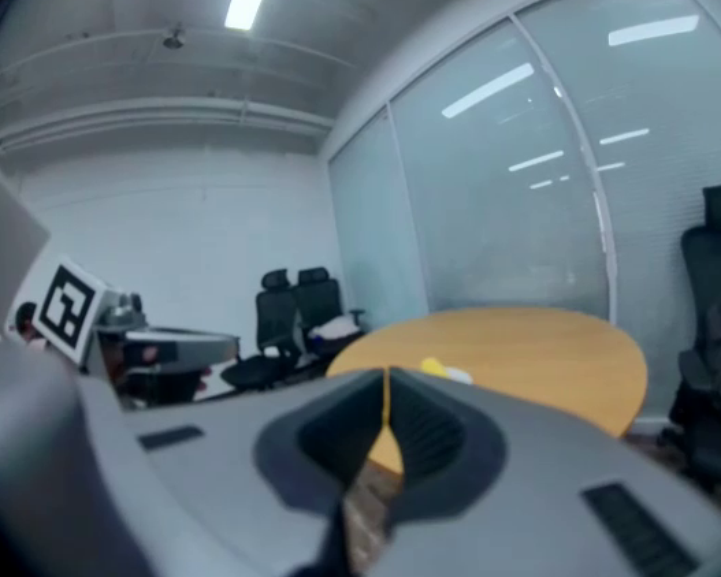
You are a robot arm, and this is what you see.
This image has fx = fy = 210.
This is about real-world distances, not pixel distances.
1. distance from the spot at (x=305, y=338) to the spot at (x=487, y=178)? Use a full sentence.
Between the spot at (x=305, y=338) and the spot at (x=487, y=178), the distance is 6.3 feet.
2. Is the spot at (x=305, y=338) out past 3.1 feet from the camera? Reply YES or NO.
YES.
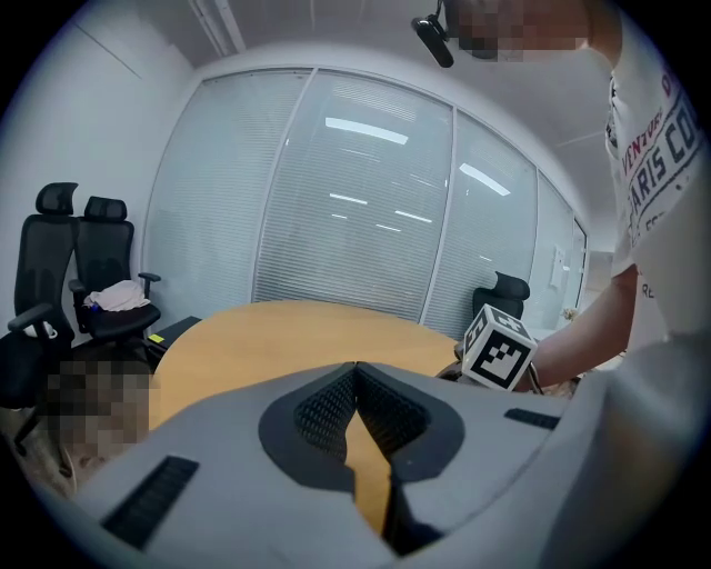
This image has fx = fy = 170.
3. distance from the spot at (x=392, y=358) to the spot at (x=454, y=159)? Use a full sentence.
Between the spot at (x=392, y=358) and the spot at (x=454, y=159), the distance is 4.2 feet.
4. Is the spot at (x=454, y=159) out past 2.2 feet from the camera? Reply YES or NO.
YES.
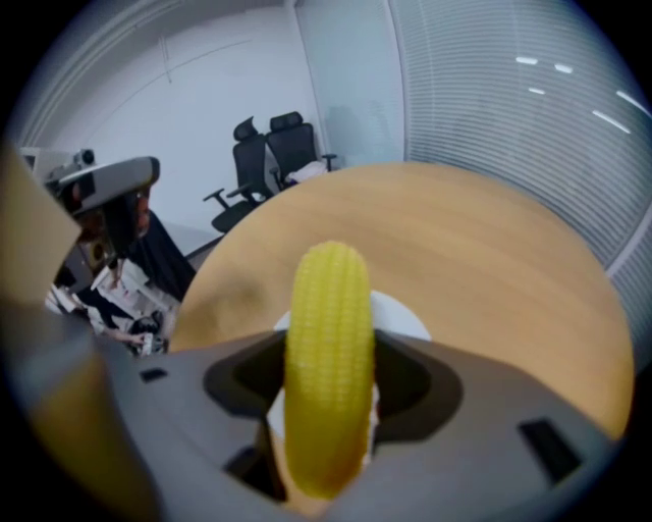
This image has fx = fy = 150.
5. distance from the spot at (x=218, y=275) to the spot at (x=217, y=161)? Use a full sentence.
Between the spot at (x=218, y=275) and the spot at (x=217, y=161), the distance is 5.9 feet.
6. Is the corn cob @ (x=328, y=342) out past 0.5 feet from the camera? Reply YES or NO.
NO.
